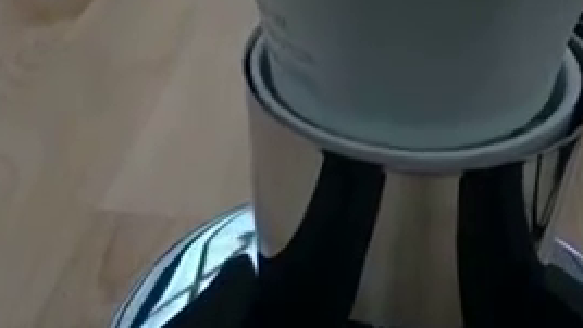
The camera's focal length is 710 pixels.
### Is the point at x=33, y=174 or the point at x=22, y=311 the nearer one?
the point at x=22, y=311

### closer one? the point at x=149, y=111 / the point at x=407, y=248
the point at x=407, y=248

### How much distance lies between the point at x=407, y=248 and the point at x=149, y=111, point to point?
approx. 15.0 cm

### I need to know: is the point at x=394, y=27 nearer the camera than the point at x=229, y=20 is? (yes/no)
yes

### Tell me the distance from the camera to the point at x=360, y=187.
approx. 7.7 cm

